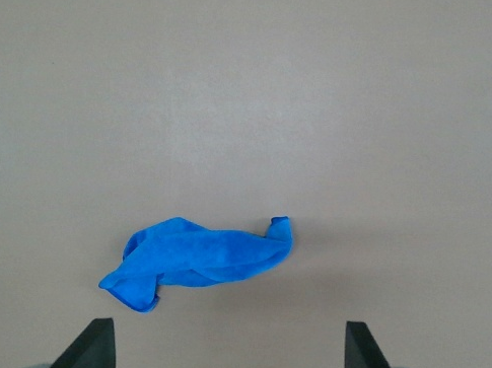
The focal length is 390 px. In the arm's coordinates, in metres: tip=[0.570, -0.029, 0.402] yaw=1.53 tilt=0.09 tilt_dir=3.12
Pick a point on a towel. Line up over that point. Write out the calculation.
Towel: at (177, 251)
Where the gripper would land: (250, 219)
Gap right in the picture ≈ -0.101 m
Gap up in the picture ≈ -0.041 m
Picture right, in the arm's axes = (cos(yaw), sin(yaw)) = (cos(1.53), sin(1.53)) = (0.041, 0.999)
Picture up, in the arm's axes = (-sin(yaw), cos(yaw)) = (-0.999, 0.041)
Move = gap right * picture right + gap up * picture up = -0.101 * (0.041, 0.999) + (-0.041) * (-0.999, 0.041) = (0.037, -0.103) m
New position = tip + move = (0.570, -0.029) + (0.037, -0.103) = (0.607, -0.132) m
Length of the move = sqrt(0.037^2 + (-0.103)^2) = 0.109 m
Already lined up (within 0.02 m)? 0.109 >= 0.02, so no
